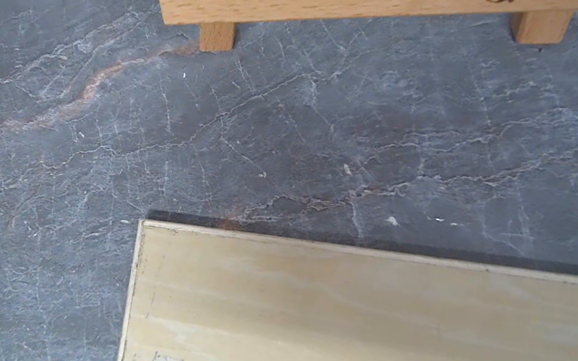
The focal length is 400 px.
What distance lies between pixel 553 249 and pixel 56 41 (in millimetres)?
301

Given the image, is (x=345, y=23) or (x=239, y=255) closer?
(x=239, y=255)

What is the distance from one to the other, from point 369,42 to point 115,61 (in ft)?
0.508

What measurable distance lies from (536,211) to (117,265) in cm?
20.9

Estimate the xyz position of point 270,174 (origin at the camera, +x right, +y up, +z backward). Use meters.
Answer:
(-0.012, 0.003, -0.223)

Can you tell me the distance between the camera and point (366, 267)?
207mm

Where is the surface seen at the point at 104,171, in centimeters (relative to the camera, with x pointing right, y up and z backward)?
(-11.2, 0.5, -22.2)

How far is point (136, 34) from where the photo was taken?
0.245 meters

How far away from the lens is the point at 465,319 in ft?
0.665

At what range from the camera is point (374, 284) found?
0.673ft

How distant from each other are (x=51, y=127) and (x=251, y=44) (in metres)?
0.136

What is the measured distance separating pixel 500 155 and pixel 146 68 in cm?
19.8

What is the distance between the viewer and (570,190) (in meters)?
0.223

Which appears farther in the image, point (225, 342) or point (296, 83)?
point (296, 83)

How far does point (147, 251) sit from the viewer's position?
20.5cm

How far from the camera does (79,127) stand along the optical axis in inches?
9.01

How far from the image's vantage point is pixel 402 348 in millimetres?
198

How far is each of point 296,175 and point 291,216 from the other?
0.021m

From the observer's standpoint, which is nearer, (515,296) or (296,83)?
(515,296)

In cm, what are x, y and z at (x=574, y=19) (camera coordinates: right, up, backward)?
(14.0, 7.7, -24.6)

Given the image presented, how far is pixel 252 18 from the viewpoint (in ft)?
0.619
